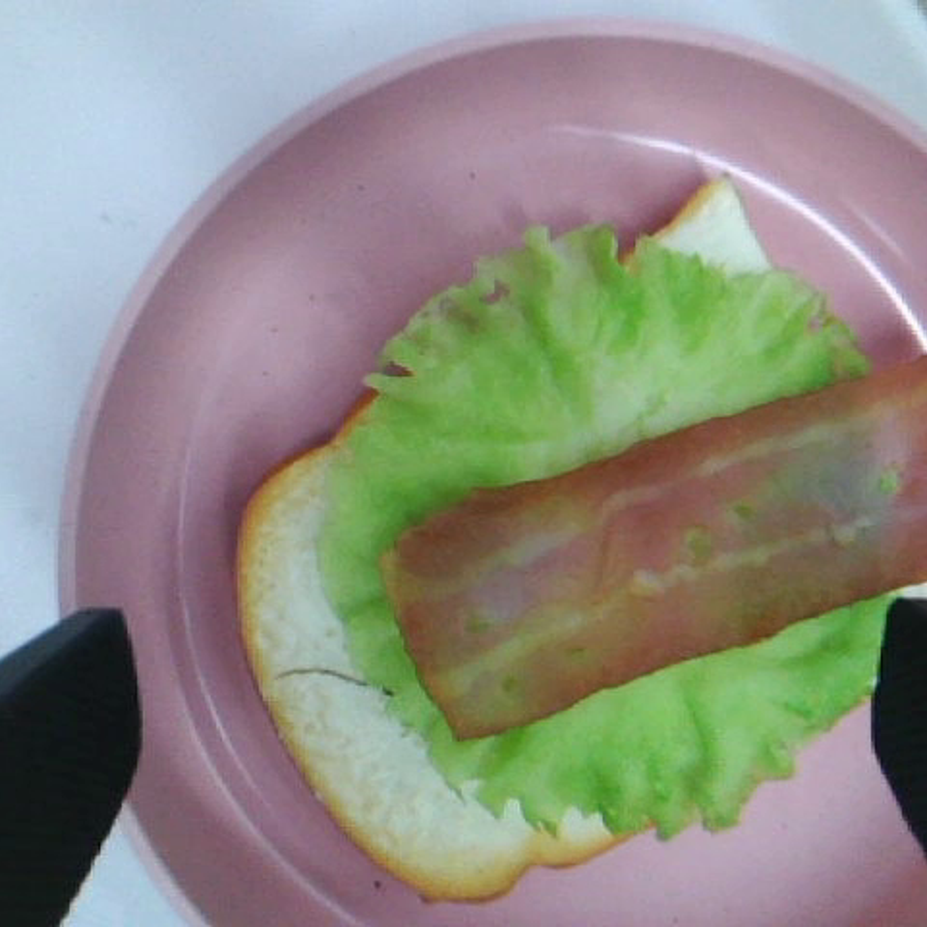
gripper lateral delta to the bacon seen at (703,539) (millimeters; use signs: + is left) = -35
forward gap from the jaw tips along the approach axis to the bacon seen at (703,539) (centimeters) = 4
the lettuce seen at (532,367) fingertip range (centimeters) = 8
